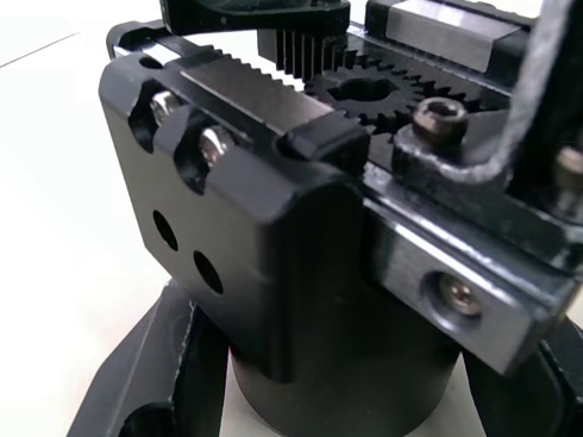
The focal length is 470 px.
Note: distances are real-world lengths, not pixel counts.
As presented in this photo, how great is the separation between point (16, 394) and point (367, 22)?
96 millimetres

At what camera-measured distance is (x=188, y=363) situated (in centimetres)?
6.1

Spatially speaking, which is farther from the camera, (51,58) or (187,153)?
(51,58)

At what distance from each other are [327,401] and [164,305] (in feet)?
0.098

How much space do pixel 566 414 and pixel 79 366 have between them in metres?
0.089

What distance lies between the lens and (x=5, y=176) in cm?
14.6

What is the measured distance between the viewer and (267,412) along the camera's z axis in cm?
8.5

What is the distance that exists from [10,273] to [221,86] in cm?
8.9

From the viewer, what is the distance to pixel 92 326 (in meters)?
0.104

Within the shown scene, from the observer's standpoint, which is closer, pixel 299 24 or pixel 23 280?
pixel 299 24

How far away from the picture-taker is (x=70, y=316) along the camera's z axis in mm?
107

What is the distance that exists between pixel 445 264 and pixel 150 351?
4.0 cm

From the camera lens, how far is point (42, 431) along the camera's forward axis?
0.283ft

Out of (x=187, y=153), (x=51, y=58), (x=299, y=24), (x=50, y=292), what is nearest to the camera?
(x=187, y=153)

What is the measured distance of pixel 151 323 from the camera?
6.6 centimetres

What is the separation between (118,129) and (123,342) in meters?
0.029

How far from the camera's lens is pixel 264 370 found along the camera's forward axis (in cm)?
6.0

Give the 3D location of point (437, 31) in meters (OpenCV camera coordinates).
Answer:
(0.021, -0.027, 0.068)

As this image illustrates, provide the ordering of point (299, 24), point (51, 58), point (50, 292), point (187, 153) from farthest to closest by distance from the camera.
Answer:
1. point (51, 58)
2. point (50, 292)
3. point (299, 24)
4. point (187, 153)

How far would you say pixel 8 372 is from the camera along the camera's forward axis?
0.314ft

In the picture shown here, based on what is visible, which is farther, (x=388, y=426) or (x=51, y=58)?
(x=51, y=58)

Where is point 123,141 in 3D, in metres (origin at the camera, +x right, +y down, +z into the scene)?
(-0.022, -0.010, 0.062)

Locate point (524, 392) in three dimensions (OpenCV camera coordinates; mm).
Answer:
(33, 25, 65)
